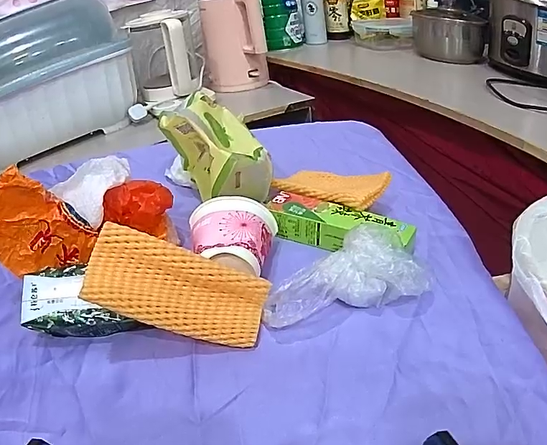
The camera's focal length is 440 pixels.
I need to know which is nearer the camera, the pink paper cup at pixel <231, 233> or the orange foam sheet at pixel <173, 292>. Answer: The orange foam sheet
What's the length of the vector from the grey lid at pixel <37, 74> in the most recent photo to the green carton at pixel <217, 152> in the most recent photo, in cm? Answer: Approx. 53.1 cm
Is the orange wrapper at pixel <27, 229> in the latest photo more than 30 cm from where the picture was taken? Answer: Yes
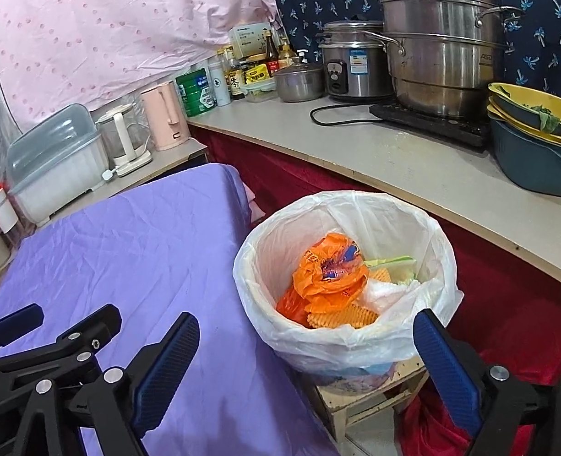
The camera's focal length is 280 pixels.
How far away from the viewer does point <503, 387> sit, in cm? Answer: Approx. 5.2 cm
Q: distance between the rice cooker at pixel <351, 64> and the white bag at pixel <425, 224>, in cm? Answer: Approx. 57.6 cm
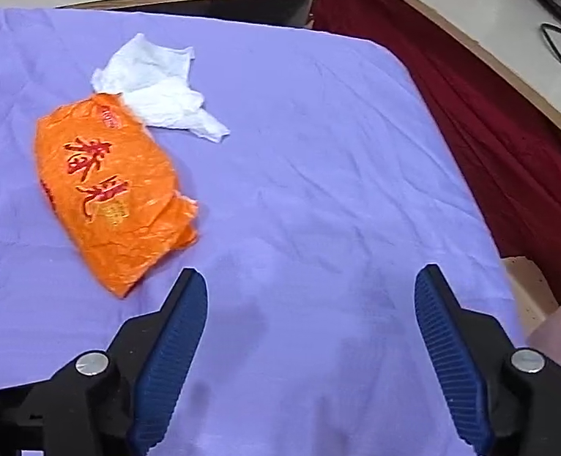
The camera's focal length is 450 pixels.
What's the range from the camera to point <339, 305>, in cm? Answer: Approx. 27.7 cm
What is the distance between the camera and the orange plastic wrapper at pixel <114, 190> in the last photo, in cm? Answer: Approx. 25.9 cm
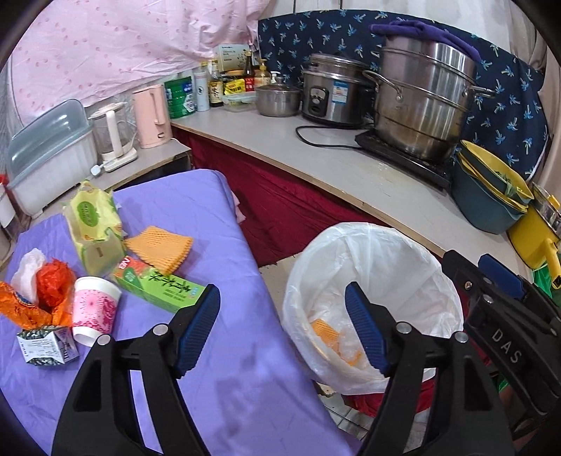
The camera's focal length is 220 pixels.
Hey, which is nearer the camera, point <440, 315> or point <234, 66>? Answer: Point <440, 315>
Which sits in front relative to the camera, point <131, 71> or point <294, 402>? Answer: Point <294, 402>
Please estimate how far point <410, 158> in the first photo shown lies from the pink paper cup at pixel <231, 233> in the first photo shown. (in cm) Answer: Approx. 61.4 cm
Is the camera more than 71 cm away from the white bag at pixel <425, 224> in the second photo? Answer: No
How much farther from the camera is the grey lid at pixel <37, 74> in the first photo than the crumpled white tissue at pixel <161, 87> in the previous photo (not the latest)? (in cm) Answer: 37.0 cm
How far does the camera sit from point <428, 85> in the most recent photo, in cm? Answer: Approx. 31.6 cm
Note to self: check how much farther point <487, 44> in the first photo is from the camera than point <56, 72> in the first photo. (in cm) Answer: Approx. 16.9 cm
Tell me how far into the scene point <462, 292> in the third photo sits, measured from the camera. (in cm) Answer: Approx. 29.9 cm
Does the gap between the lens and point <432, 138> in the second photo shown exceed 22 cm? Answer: Yes
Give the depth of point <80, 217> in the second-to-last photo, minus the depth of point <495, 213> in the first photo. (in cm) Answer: -47.0 cm
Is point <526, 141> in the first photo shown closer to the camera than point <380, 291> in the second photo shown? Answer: No
